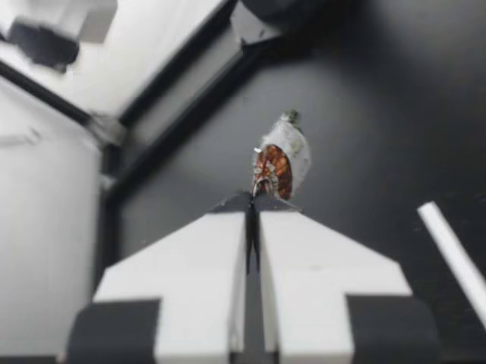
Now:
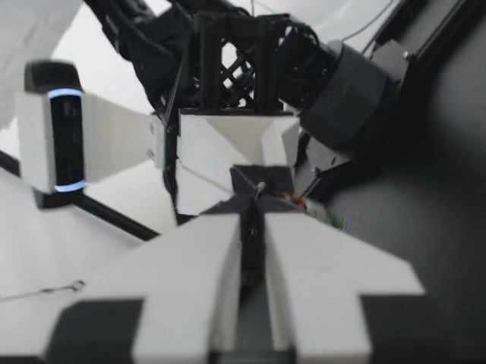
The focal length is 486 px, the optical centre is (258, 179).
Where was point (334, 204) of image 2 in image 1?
[256, 84]
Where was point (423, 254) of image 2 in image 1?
[347, 144]
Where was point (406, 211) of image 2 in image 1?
[334, 97]
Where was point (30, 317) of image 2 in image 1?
out of view
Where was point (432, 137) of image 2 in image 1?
[372, 20]
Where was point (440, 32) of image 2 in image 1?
out of view
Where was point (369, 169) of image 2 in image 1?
[299, 47]
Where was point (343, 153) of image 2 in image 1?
[273, 26]
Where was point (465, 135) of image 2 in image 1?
[408, 22]
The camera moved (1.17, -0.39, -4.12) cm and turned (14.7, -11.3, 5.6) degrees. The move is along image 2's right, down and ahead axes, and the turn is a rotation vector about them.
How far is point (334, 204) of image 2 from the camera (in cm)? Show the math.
Match in image 1: (256, 84)
Lens distortion: small
Without the rotation = (256, 84) rotated by (-14.7, 11.3, -5.6) degrees = (349, 205)
Disparity in x = 349 − 334 = 15 px
Pixels from centre = 349 − 258 = 91 px
Depth = (focal length × move right − pixels from centre × move ahead) / disparity = (486 × 1.17 − 91 × (-4.12)) / 15 = (568.62 − (-374.92)) / 15 = 943.54 / 15 = 62.9 cm
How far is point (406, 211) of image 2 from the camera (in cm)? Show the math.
Match in image 1: (334, 97)
Lens distortion: small
Without the rotation = (334, 97) rotated by (-14.7, 11.3, -5.6) degrees = (433, 210)
Disparity in x = 433 − 406 = 27 px
Pixels from centre = 433 − 258 = 175 px
Depth = (focal length × move right − pixels from centre × move ahead) / disparity = (486 × 1.17 − 175 × (-4.12)) / 27 = (568.62 − (-721)) / 27 = 1289.62 / 27 = 47.8 cm
